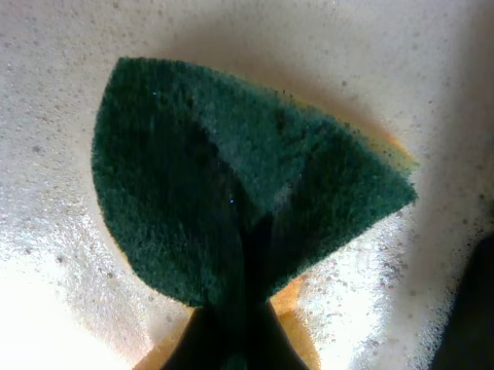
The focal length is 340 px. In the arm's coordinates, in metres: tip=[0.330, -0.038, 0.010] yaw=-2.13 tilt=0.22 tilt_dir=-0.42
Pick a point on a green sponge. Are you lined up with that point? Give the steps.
Green sponge: pixel (244, 176)
Going straight down, the gripper lands at: (236, 280)
Error right in the picture ≈ 0.002 m
Error up in the picture ≈ 0.037 m
Picture right, in the arm's axes = (cos(yaw), sin(yaw)) = (cos(-2.13), sin(-2.13)) = (-0.531, -0.848)
Picture up, in the arm's axes = (-sin(yaw), cos(yaw)) = (0.848, -0.531)
Move = error right × picture right + error up × picture up = 0.002 × (-0.531, -0.848) + 0.037 × (0.848, -0.531) = (0.030, -0.021) m
New position = tip + move = (0.330, -0.038) + (0.030, -0.021) = (0.360, -0.059) m
Distance to move = √(0.030² + (-0.021)²) = 0.037 m
Lined up (within 0.02 m)? 0.037 ≥ 0.02, so no
